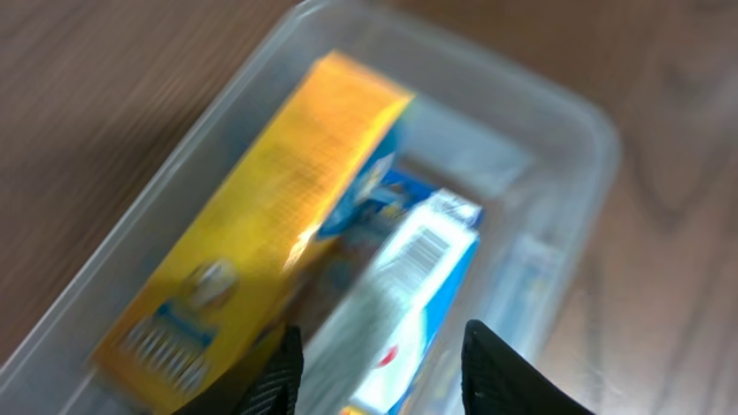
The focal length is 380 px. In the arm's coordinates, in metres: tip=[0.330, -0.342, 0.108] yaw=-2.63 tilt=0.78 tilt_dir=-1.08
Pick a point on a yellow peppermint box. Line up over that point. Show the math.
Yellow peppermint box: pixel (213, 294)
Going straight down, the gripper lands at: (367, 339)
Gap right in the image ≈ -0.052 m
Gap up in the image ≈ 0.014 m
Image right, in the arm's axes = (cos(yaw), sin(yaw)) = (cos(-2.63), sin(-2.63)) = (-0.872, -0.490)
Image up, in the arm's axes = (-sin(yaw), cos(yaw)) = (0.490, -0.872)
Move = gap right × image right + gap up × image up = -0.052 × (-0.872, -0.490) + 0.014 × (0.490, -0.872) = (0.052, 0.013) m
New position = tip + move = (0.330, -0.342) + (0.052, 0.013) = (0.382, -0.329) m
Distance to move = √(0.052² + 0.013²) = 0.054 m
Lined up before moving (within 0.02 m)? 0.054 ≥ 0.02, so no
